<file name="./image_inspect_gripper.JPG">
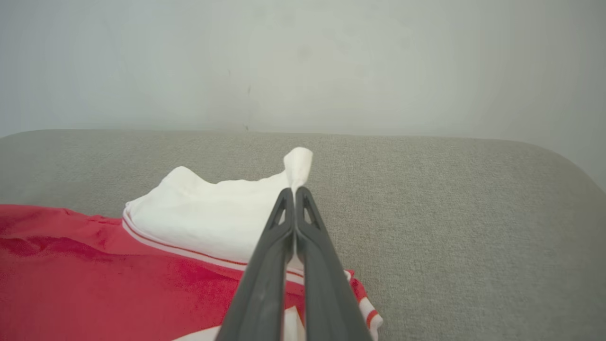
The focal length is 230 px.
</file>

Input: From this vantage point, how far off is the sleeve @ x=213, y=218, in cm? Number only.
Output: 14
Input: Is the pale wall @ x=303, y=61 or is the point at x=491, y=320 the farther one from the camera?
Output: pale wall @ x=303, y=61
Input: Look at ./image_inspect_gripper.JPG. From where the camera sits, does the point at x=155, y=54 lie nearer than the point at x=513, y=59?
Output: no
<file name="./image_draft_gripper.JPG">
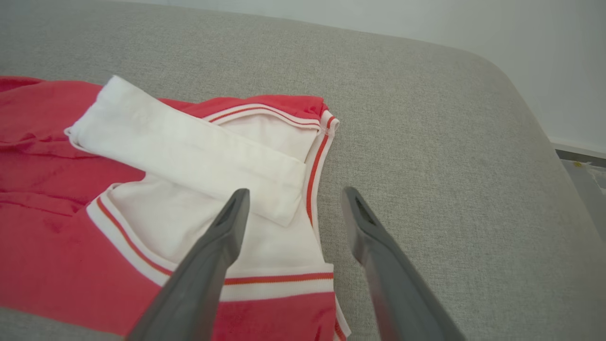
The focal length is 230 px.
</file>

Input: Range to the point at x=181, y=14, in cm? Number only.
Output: 29
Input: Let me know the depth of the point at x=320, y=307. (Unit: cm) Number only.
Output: 13
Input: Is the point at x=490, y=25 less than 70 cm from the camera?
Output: yes
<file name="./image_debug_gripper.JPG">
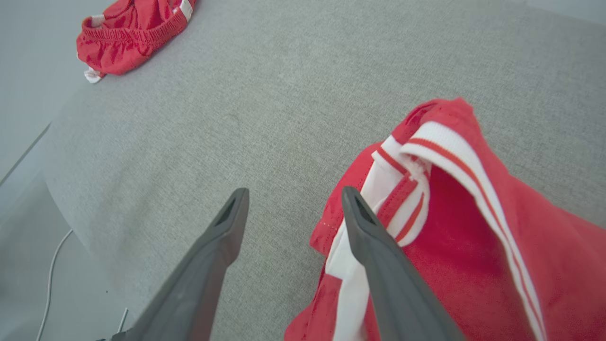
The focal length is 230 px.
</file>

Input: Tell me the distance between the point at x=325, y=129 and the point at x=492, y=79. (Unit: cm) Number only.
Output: 14
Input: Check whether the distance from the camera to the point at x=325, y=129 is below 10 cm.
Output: no
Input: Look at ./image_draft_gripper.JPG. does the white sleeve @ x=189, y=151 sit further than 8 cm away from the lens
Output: yes
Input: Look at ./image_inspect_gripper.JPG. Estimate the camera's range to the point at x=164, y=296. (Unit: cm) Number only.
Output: 17
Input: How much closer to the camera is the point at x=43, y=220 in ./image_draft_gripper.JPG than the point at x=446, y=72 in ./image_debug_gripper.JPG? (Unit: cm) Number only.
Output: 5
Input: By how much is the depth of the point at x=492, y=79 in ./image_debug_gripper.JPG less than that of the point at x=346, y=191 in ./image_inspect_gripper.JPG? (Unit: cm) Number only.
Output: 7
